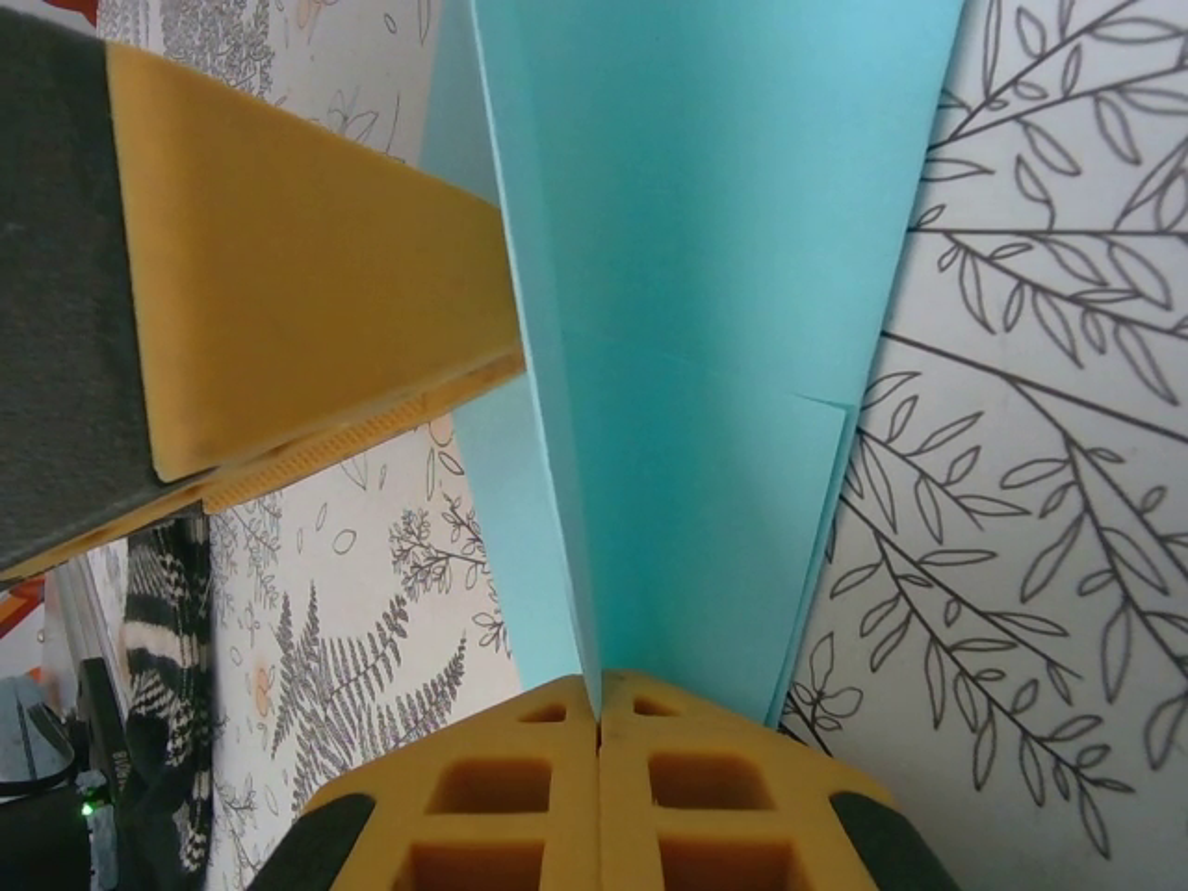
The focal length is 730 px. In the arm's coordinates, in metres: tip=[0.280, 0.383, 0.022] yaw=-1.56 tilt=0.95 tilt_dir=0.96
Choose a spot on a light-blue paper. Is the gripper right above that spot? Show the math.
Light-blue paper: at (708, 167)
Spot straight below the gripper: (639, 698)
Error right in the image ≈ 0.015 m
Error up in the image ≈ 0.067 m
Image right, in the arm's axes = (cos(yaw), sin(yaw)) = (cos(-1.56), sin(-1.56)) = (0.011, -1.000)
Image up, in the arm's axes = (-sin(yaw), cos(yaw)) = (1.000, 0.011)
Move = error right · image right + error up · image up = 0.015 · (0.011, -1.000) + 0.067 · (1.000, 0.011) = (0.067, -0.014) m
Target = tip + move = (0.280, 0.383) + (0.067, -0.014) = (0.347, 0.369) m
Length of the move = √(0.067² + (-0.014)²) = 0.068 m
Lined up (within 0.02 m)? 0.068 ≥ 0.02, so no
